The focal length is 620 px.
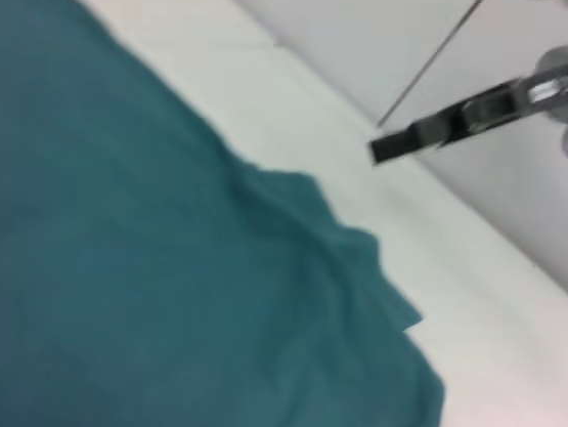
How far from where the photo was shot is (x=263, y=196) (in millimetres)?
498

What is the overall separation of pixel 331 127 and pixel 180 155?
0.974ft

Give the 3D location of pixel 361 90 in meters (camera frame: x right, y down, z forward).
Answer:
(0.107, -0.170, 0.867)

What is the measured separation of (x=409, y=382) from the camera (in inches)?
17.37

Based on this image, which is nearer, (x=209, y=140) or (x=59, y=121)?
(x=59, y=121)

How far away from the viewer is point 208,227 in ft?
1.46

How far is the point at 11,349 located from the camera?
0.29 m

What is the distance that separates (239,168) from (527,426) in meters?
0.31

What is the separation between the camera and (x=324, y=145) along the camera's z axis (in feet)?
2.29

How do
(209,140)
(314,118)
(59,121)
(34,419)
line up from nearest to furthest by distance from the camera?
(34,419) < (59,121) < (209,140) < (314,118)

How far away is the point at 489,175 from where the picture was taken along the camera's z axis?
32.04 inches

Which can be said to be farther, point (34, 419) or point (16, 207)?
point (16, 207)

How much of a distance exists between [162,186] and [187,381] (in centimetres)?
16.6

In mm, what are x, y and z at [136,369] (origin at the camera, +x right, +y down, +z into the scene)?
(-76, 80, 319)

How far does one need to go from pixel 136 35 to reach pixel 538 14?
458mm

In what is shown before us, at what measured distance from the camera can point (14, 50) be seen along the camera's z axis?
0.47 metres

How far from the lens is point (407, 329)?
1.645ft

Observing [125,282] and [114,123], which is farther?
[114,123]

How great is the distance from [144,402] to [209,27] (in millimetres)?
564

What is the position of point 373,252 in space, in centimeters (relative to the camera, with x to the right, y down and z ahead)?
(7.5, 3.3, 53.1)

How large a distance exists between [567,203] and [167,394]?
622mm

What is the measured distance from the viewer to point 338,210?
59.3 centimetres

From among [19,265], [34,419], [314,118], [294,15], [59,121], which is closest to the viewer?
[34,419]
